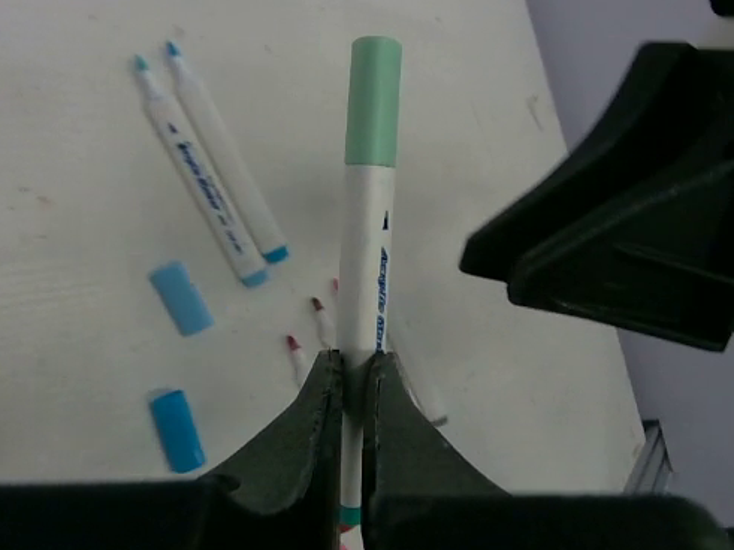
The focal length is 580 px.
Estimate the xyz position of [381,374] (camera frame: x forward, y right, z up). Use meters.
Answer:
(0.123, 0.003, -0.021)

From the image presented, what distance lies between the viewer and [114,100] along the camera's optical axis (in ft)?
0.804

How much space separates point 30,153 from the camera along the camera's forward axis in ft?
0.702

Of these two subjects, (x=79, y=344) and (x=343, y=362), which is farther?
(x=79, y=344)

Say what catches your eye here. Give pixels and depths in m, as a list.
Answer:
- pen [365, 259]: 0.139 m

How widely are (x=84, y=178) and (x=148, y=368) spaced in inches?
3.03

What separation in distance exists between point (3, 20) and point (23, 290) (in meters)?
0.100

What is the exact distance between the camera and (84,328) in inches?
8.51

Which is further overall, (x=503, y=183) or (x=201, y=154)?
(x=503, y=183)

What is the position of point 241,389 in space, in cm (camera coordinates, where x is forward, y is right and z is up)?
(26.4, -5.6, -5.1)

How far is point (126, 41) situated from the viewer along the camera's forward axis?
10.04 inches

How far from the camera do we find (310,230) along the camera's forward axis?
321 mm

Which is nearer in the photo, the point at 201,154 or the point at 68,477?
the point at 68,477

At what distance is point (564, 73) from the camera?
2.541 feet

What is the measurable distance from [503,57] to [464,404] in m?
0.405

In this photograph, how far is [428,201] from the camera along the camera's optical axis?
0.429 metres

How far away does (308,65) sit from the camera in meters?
0.352
